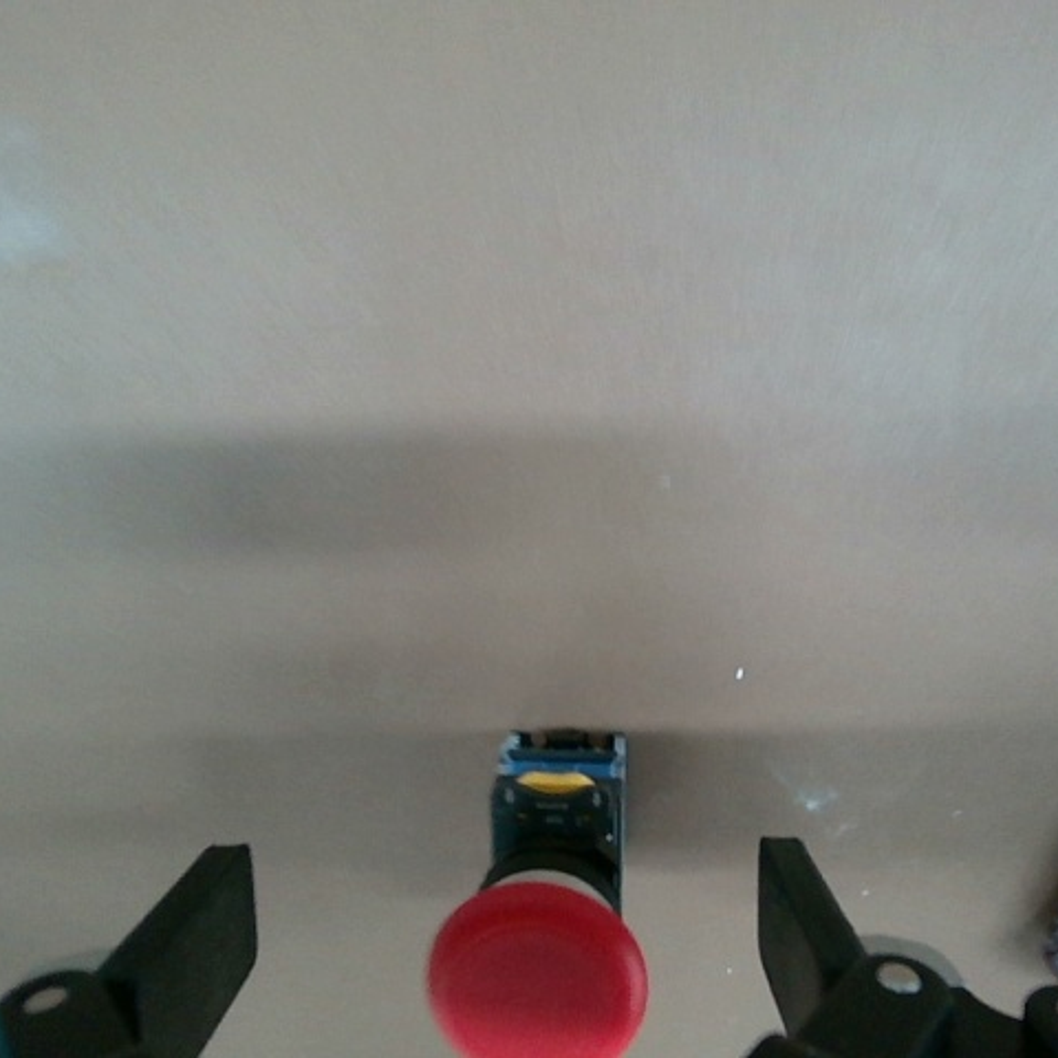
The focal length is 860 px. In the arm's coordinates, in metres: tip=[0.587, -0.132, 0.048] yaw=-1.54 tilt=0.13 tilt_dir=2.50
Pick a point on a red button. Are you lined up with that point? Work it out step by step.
Red button: pixel (538, 984)
Where the gripper would land: (510, 861)
Offset right in the picture ≈ 0.008 m
Offset up in the picture ≈ -0.007 m
Picture right, in the arm's axes = (cos(yaw), sin(yaw)) = (cos(-1.54), sin(-1.54)) = (0.031, -1.000)
Picture up, in the arm's axes = (-sin(yaw), cos(yaw)) = (1.000, 0.031)
Move = offset right × picture right + offset up × picture up = 0.008 × (0.031, -1.000) + (-0.007) × (1.000, 0.031) = (-0.007, -0.008) m
Goal = tip + move = (0.587, -0.132) + (-0.007, -0.008) = (0.580, -0.140) m
Distance to move = √((-0.007)² + (-0.008)²) = 0.011 m
Lined up (within 0.02 m)? 0.011 < 0.02, so yes
